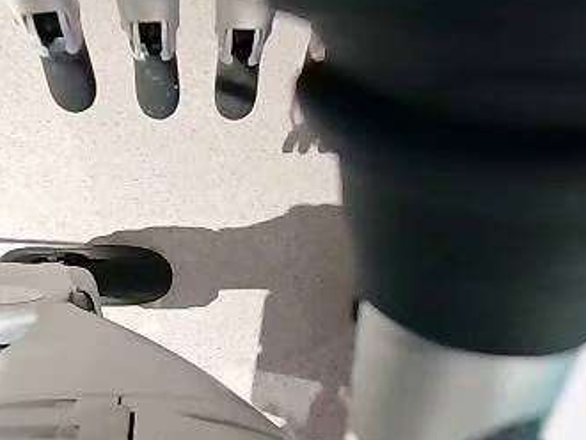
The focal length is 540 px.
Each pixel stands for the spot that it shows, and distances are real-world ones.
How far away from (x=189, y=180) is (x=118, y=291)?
16.0cm

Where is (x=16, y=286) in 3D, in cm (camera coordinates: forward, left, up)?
(31.4, 17.2, -4.1)

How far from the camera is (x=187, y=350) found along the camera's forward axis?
0.635 metres

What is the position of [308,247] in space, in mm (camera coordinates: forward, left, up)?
(686, -16, -34)

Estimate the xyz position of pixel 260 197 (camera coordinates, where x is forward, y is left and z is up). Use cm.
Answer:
(67.3, 4.2, 2.8)

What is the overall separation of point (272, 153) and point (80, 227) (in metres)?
0.249

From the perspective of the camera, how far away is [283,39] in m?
0.706

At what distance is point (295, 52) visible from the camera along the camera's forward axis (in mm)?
711

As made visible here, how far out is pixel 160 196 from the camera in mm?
633

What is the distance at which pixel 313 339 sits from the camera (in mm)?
683

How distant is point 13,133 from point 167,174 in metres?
0.180

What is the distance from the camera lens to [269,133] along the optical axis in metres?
0.681

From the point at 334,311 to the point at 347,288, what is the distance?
33 millimetres

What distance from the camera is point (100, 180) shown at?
607 mm

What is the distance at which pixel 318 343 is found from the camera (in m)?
0.685

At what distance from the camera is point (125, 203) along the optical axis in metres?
0.616

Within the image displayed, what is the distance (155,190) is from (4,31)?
0.239 meters
